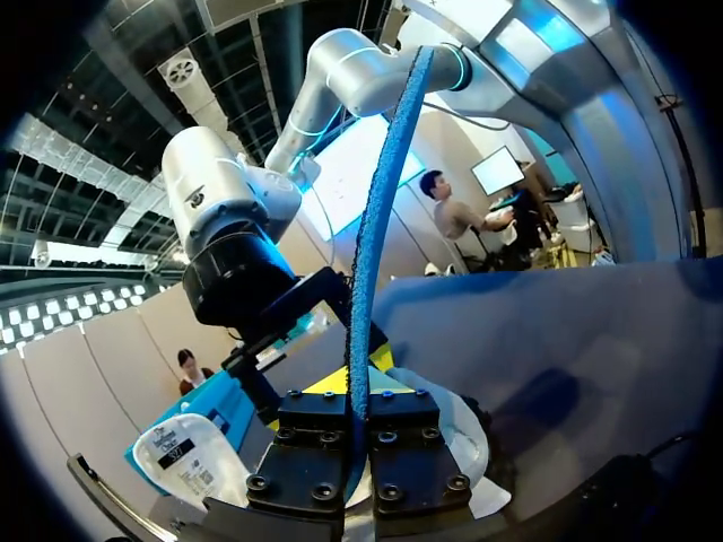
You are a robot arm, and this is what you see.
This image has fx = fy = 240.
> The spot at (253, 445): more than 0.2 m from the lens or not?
yep
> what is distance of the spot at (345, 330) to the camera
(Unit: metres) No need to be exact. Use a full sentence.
Along the camera's viewing axis, the spot at (345, 330) is 0.8 m out.
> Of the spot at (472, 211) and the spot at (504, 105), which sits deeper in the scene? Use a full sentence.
In terms of distance to the camera, between the spot at (472, 211) and the spot at (504, 105) the larger belongs to the spot at (472, 211).
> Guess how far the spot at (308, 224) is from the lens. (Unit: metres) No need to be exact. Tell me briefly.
The camera depth at the spot at (308, 224) is 2.3 m.
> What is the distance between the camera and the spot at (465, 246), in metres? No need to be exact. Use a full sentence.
The spot at (465, 246) has a depth from the camera of 2.0 m.
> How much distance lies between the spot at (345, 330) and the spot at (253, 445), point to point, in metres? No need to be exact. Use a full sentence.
A string stretched from the spot at (345, 330) to the spot at (253, 445) would measure 0.5 m.
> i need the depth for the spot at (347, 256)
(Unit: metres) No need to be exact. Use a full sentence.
The distance from the camera to the spot at (347, 256) is 2.2 m.
